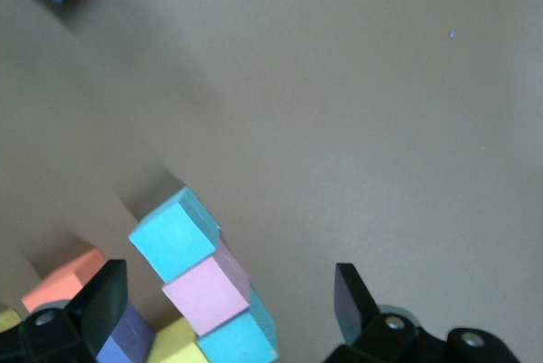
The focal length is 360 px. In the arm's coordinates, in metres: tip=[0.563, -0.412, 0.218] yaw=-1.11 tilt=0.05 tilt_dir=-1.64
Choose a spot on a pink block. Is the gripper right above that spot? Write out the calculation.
Pink block: at (211, 293)
Spot straight below the gripper: (235, 181)
Offset right in the picture ≈ -0.025 m
Offset up in the picture ≈ -0.096 m
Picture right, in the arm's axes = (cos(yaw), sin(yaw)) = (cos(-1.11), sin(-1.11)) = (0.445, -0.896)
Picture up, in the arm's axes = (-sin(yaw), cos(yaw)) = (0.896, 0.445)
Move = offset right * picture right + offset up * picture up = -0.025 * (0.445, -0.896) + (-0.096) * (0.896, 0.445) = (-0.097, -0.020) m
Target = tip + move = (0.563, -0.412) + (-0.097, -0.020) = (0.466, -0.432) m
Distance to move = sqrt((-0.097)^2 + (-0.020)^2) = 0.099 m
Lined up (within 0.02 m)? 0.099 >= 0.02, so no
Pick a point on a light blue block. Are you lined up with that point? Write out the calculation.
Light blue block: at (176, 235)
Spot straight below the gripper: (235, 181)
Offset right in the picture ≈ -0.055 m
Offset up in the picture ≈ -0.036 m
Picture right, in the arm's axes = (cos(yaw), sin(yaw)) = (cos(-1.11), sin(-1.11)) = (0.445, -0.896)
Picture up, in the arm's axes = (-sin(yaw), cos(yaw)) = (0.896, 0.445)
Move = offset right * picture right + offset up * picture up = -0.055 * (0.445, -0.896) + (-0.036) * (0.896, 0.445) = (-0.057, 0.033) m
Target = tip + move = (0.563, -0.412) + (-0.057, 0.033) = (0.506, -0.379) m
Distance to move = sqrt((-0.057)^2 + 0.033^2) = 0.066 m
Lined up (within 0.02 m)? 0.066 >= 0.02, so no
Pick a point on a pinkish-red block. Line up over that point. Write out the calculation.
Pinkish-red block: at (61, 285)
Spot straight below the gripper: (235, 181)
Offset right in the picture ≈ -0.166 m
Offset up in the picture ≈ -0.085 m
Picture right, in the arm's axes = (cos(yaw), sin(yaw)) = (cos(-1.11), sin(-1.11)) = (0.445, -0.896)
Picture up, in the arm's axes = (-sin(yaw), cos(yaw)) = (0.896, 0.445)
Move = offset right * picture right + offset up * picture up = -0.166 * (0.445, -0.896) + (-0.085) * (0.896, 0.445) = (-0.150, 0.111) m
Target = tip + move = (0.563, -0.412) + (-0.150, 0.111) = (0.413, -0.301) m
Distance to move = sqrt((-0.150)^2 + 0.111^2) = 0.187 m
Already lined up (within 0.02 m)? 0.187 >= 0.02, so no
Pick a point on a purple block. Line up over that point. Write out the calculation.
Purple block: at (128, 345)
Spot straight below the gripper: (235, 181)
Offset right in the picture ≈ -0.110 m
Offset up in the picture ≈ -0.155 m
Picture right, in the arm's axes = (cos(yaw), sin(yaw)) = (cos(-1.11), sin(-1.11)) = (0.445, -0.896)
Picture up, in the arm's axes = (-sin(yaw), cos(yaw)) = (0.896, 0.445)
Move = offset right * picture right + offset up * picture up = -0.110 * (0.445, -0.896) + (-0.155) * (0.896, 0.445) = (-0.188, 0.030) m
Target = tip + move = (0.563, -0.412) + (-0.188, 0.030) = (0.375, -0.382) m
Distance to move = sqrt((-0.188)^2 + 0.030^2) = 0.190 m
Already lined up (within 0.02 m)? 0.190 >= 0.02, so no
